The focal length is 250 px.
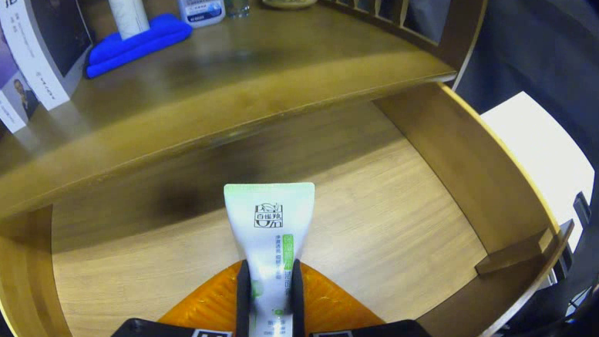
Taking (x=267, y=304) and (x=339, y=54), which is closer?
(x=267, y=304)

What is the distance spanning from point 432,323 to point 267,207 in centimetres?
19.0

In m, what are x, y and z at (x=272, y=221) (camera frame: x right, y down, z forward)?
(-0.015, 0.035, 0.141)

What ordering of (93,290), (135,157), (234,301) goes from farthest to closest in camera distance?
(93,290), (135,157), (234,301)

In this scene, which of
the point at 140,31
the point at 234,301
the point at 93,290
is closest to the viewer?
the point at 234,301

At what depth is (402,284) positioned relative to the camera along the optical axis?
0.614 ft

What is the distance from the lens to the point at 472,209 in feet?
0.71

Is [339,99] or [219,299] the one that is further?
[339,99]

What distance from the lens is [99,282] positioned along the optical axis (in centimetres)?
16.4

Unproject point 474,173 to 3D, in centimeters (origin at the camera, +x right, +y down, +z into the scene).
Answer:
(17.7, 0.6, 21.0)

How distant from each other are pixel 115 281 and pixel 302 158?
0.796ft

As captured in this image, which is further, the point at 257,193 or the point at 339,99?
the point at 339,99

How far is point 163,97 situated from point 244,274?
0.16m

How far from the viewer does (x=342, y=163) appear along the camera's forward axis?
0.862 feet

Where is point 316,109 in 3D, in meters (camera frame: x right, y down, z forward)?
(0.012, -0.047, 0.170)

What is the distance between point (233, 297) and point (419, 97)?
27.4 centimetres

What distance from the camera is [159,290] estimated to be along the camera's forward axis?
17.2 centimetres

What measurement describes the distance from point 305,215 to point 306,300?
2.39 inches

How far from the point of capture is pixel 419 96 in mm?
250

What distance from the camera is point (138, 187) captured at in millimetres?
233

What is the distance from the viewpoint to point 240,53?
0.709ft

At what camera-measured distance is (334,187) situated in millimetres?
245

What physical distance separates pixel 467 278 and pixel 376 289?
0.335ft
